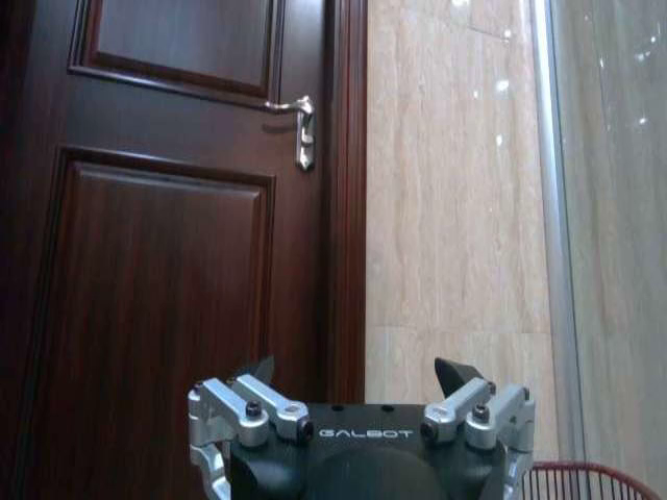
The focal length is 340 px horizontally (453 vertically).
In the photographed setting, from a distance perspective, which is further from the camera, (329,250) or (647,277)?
(647,277)

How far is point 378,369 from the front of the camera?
729 millimetres

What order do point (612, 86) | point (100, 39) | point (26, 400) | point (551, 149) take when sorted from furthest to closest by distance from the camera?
point (612, 86) → point (551, 149) → point (100, 39) → point (26, 400)

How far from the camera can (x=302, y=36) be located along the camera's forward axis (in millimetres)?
892

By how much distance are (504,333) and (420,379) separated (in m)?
0.23

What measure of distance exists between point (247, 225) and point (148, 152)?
0.794 ft

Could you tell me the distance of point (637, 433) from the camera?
0.86m

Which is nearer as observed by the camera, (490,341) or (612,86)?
(490,341)

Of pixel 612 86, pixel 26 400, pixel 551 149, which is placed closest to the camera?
pixel 26 400

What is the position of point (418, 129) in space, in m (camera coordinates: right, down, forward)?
(0.194, -0.227, 0.829)

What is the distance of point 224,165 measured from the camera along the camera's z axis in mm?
790

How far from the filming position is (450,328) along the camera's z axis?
78.0 cm

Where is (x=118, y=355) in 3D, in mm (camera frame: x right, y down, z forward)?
(-453, 157, 699)

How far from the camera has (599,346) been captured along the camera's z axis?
0.87 metres

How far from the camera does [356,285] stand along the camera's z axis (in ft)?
2.35

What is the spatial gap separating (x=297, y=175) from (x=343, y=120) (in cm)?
15.2

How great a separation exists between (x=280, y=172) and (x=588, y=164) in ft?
2.74

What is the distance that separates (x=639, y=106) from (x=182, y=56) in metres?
1.30

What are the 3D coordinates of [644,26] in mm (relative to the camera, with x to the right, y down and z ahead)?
(976, -545, 1091)

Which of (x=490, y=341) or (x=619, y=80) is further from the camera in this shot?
(x=619, y=80)

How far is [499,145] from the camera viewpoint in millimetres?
886

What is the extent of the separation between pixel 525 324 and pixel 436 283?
0.25m

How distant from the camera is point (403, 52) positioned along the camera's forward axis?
849mm
